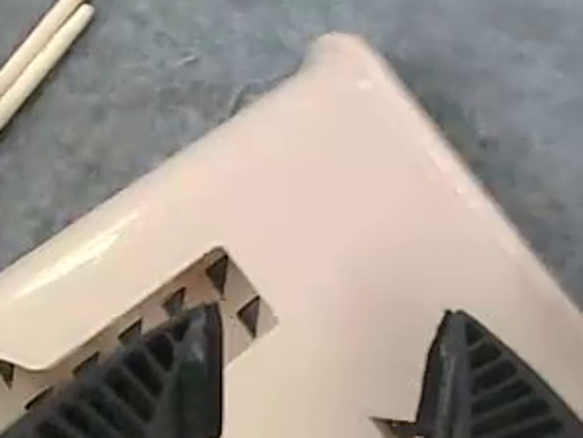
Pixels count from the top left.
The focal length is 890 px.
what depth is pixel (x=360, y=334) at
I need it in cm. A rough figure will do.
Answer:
21 centimetres.
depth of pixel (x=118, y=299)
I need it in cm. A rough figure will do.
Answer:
Its depth is about 20 centimetres.
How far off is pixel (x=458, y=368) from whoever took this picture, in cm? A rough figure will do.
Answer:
12 centimetres, roughly.
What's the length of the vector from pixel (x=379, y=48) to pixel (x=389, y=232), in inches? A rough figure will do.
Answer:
Best guess: 4 inches.
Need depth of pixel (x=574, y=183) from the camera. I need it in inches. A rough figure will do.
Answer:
11 inches from the camera.
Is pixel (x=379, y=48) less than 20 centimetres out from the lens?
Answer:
Nope
